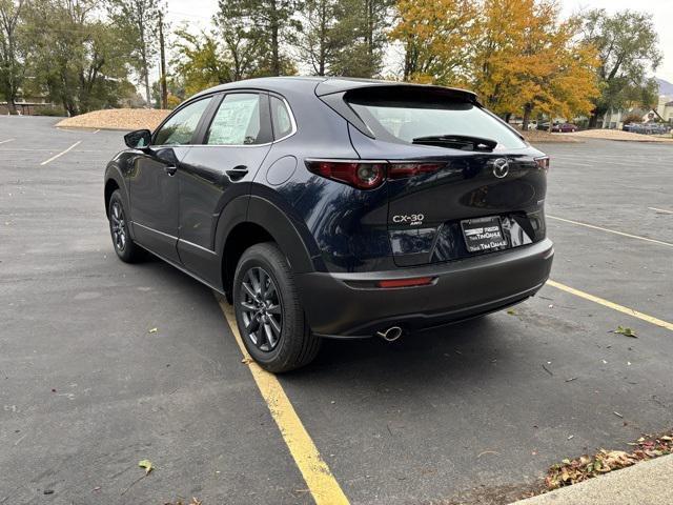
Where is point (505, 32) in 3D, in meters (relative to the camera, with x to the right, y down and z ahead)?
(10.77, -14.05, 33.12)

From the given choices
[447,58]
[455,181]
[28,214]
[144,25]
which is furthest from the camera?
[144,25]

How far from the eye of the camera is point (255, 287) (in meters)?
3.22

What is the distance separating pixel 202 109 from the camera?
4.07m

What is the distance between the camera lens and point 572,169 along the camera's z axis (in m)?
17.9

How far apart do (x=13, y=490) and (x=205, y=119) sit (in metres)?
2.68

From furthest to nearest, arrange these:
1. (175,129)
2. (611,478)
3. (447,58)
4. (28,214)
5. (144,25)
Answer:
(144,25) → (447,58) → (28,214) → (175,129) → (611,478)

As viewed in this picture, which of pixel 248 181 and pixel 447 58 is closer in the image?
pixel 248 181

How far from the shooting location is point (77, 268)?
5168mm

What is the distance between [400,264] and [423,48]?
34953mm

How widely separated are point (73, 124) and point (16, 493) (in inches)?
1350

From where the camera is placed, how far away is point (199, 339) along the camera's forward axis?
366 centimetres

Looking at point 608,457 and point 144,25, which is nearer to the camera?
point 608,457

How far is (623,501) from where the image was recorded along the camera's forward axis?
2121 millimetres

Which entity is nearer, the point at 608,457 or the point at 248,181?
the point at 608,457

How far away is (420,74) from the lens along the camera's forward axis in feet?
115

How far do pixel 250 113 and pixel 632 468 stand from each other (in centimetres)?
289

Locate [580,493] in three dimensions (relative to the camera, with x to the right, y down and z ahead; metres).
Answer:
(1.01, 1.00, 2.14)

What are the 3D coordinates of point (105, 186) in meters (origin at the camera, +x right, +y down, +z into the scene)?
(-2.50, -0.71, 5.63)

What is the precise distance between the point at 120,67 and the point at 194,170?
60.3 metres

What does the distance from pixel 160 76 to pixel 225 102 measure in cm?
5064

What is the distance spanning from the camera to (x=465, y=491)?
220 centimetres

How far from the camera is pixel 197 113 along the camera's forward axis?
4.14m
